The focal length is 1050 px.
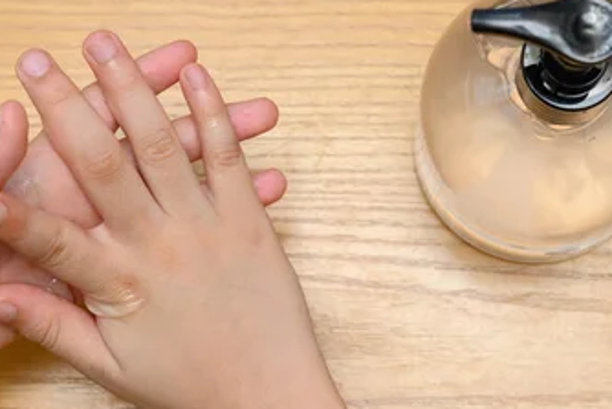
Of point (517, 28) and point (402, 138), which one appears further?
point (402, 138)

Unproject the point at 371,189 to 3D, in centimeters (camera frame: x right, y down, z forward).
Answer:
(3, -1, 52)

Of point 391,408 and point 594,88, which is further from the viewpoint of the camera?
point 391,408

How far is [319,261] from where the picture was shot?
0.51m

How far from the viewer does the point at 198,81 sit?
18.4 inches

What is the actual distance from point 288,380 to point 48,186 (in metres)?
0.14

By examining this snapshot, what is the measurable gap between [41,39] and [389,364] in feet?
0.77

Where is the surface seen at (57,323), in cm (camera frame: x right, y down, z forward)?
(-11, 5, 47)

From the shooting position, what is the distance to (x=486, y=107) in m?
0.45

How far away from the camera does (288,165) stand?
520 mm

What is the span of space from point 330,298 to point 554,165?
13 centimetres

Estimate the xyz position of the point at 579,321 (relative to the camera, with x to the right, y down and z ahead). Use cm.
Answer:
(13, 6, 50)

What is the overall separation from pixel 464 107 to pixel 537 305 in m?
0.11

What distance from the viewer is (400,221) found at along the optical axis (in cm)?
51

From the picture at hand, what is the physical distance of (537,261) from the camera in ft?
1.65

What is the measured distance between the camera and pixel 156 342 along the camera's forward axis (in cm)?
47

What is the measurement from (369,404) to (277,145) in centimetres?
13

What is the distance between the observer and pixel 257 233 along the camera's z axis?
0.48 metres

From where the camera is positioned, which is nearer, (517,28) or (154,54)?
(517,28)

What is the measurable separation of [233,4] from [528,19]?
21cm

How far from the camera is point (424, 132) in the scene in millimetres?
490
